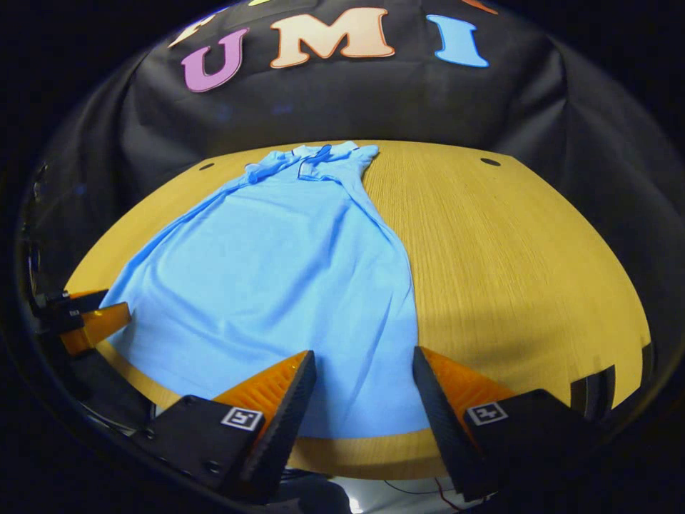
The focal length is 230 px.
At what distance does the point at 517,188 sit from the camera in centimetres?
34.1

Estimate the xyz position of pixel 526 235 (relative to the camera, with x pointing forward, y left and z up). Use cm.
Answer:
(23.5, -24.9, 3.6)

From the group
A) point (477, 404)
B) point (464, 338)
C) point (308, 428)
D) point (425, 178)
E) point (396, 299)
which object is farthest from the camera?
point (425, 178)

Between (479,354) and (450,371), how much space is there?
2.35 inches

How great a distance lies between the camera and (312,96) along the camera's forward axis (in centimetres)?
50.2

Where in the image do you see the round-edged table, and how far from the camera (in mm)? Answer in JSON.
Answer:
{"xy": [533, 270], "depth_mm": 190}

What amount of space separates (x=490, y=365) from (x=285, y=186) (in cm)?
39.3

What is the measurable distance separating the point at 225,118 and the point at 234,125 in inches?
1.84

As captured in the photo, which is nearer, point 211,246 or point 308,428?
point 308,428

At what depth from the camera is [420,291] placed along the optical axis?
192 millimetres

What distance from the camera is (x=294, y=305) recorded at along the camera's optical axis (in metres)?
0.195

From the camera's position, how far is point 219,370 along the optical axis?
0.147m

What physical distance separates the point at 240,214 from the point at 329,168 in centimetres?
18.6

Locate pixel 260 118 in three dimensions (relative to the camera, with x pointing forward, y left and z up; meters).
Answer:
(0.557, 0.267, 0.492)

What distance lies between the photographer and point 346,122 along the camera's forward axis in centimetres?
56.9

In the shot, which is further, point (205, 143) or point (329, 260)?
point (205, 143)

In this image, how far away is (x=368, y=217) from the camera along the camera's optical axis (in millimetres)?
279

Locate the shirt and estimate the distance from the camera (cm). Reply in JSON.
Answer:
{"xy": [275, 285], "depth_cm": 21.1}

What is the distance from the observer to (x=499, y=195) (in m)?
0.314
